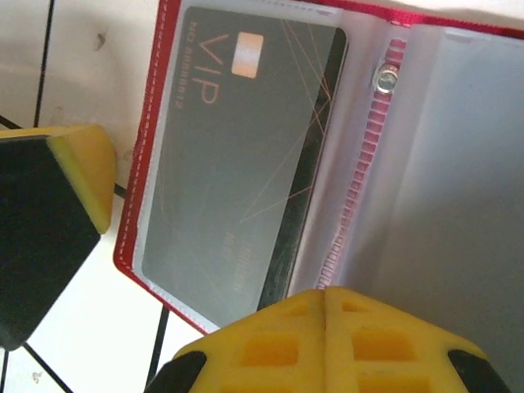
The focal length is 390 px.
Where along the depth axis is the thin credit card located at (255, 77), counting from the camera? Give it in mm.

Measured from the camera, the thin credit card located at (255, 77) is 104 mm away.

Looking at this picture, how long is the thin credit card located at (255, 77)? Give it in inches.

Measured end to end, the thin credit card located at (255, 77) is approximately 3.5 in.

